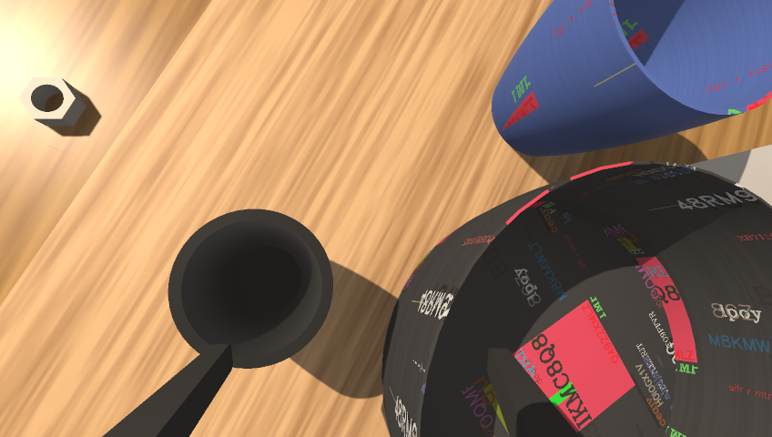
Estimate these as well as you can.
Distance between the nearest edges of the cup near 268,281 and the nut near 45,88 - 9.3 cm
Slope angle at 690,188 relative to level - 88°
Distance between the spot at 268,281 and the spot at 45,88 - 13.4 cm
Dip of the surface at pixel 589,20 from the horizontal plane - 89°
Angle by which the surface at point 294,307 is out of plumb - 14°
